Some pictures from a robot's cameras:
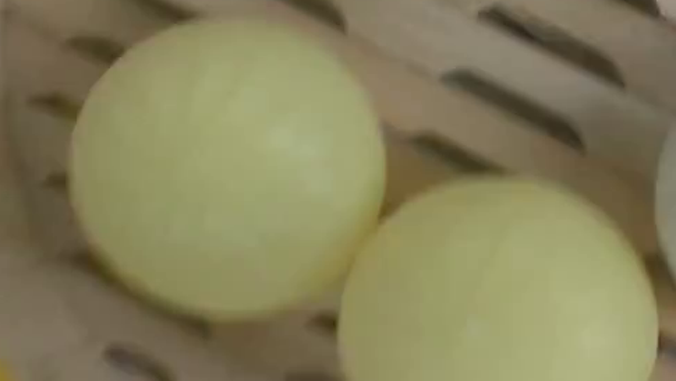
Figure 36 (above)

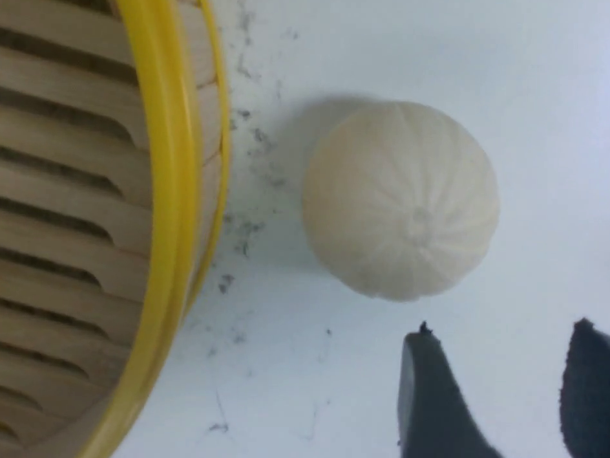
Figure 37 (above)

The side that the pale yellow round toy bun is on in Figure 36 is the left.
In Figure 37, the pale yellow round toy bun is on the right.
